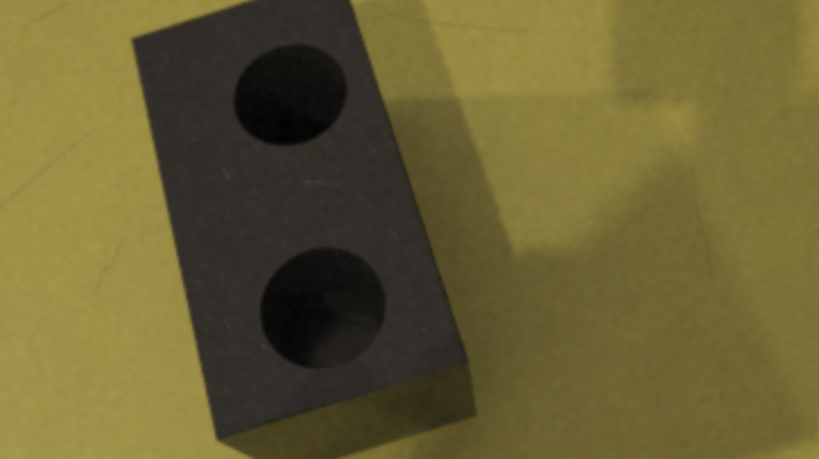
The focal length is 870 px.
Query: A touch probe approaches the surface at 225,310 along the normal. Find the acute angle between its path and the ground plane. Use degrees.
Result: About 90 deg
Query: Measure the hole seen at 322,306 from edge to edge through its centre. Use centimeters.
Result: About 2.8 cm
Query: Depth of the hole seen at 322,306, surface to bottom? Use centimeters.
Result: About 2.9 cm
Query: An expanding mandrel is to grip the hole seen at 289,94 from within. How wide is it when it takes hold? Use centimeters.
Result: About 2.8 cm
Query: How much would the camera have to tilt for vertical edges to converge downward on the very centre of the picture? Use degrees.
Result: About 23 deg
